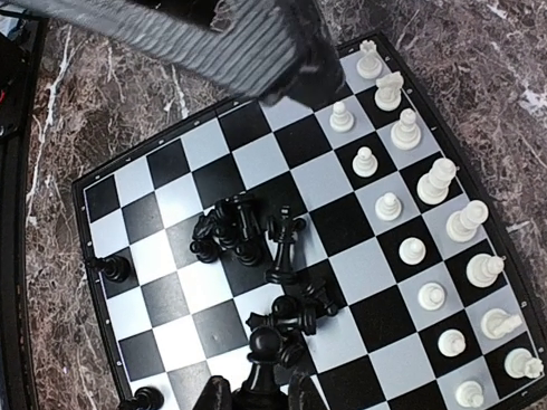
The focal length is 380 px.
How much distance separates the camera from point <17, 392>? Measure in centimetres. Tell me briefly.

Roughly 27.3 cm from the viewpoint.

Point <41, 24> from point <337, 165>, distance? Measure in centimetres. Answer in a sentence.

My estimate is 44.1 cm.

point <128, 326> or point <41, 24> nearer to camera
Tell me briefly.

point <128, 326>

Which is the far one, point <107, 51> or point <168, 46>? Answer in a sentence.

It's point <107, 51>.

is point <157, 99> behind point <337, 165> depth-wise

yes

